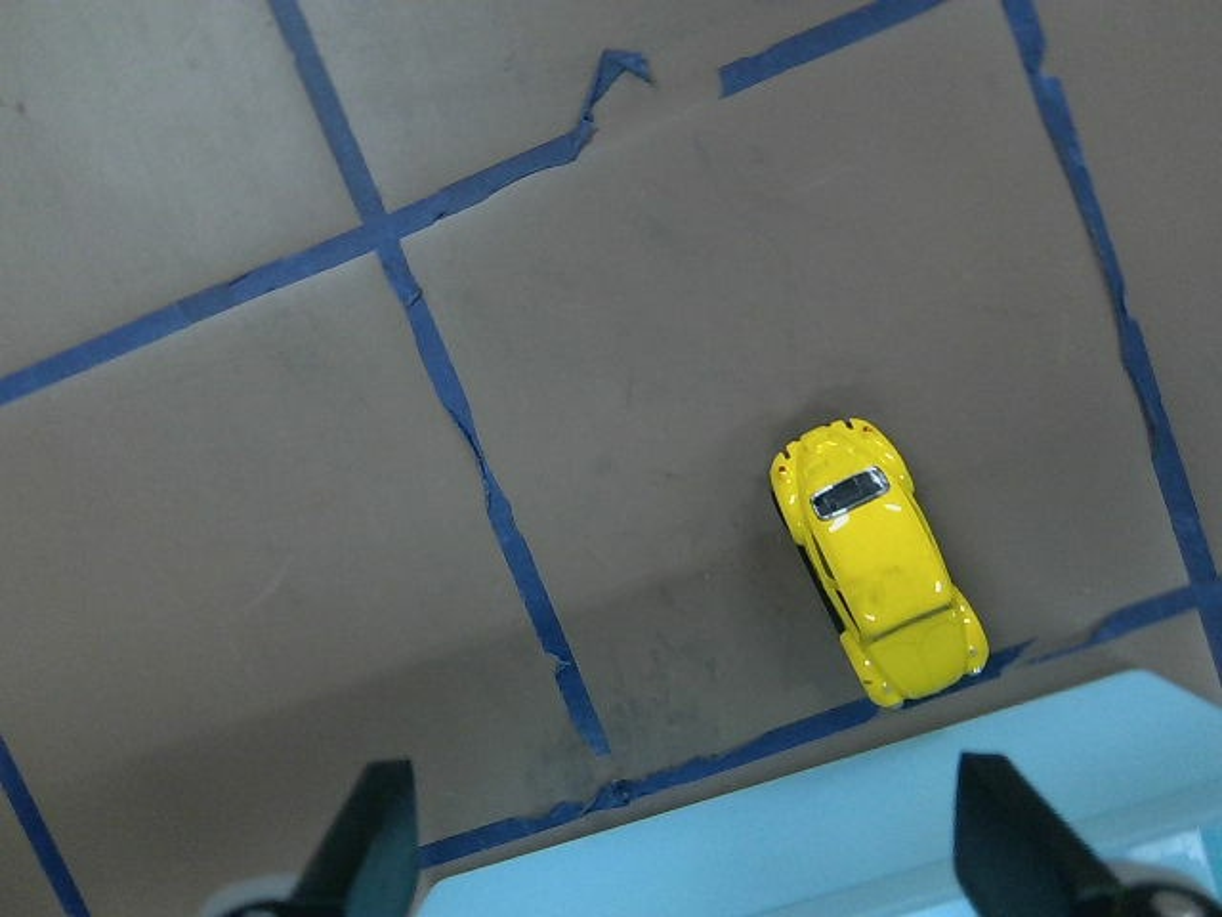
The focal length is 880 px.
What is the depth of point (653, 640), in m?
0.347
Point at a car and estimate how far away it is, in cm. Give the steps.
Position in the image: (905, 621)
Edges: (814, 428), (938, 691)
Span in pixels = √((938 - 814)² + (691 - 428)²) = 291 px
Real span ≈ 10.5 cm
Distance = focal length · real span / span in pixels = 880 · 10.5 / 291 = 31.8 cm
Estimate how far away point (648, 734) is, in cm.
35.2
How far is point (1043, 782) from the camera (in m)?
0.281
